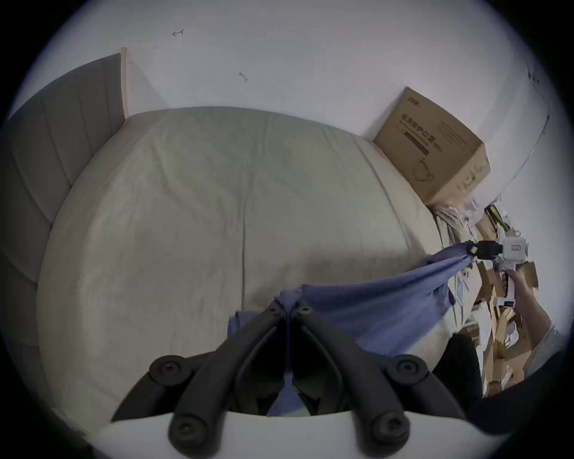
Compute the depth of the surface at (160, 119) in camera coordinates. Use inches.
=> 18.4 in
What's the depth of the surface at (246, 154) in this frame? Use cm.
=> 44.6 cm
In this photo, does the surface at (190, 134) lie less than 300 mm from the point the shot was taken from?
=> no
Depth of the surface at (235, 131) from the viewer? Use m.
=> 0.509 m
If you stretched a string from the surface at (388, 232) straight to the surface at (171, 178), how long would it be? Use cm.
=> 59.0 cm
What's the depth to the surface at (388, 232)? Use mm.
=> 440 mm
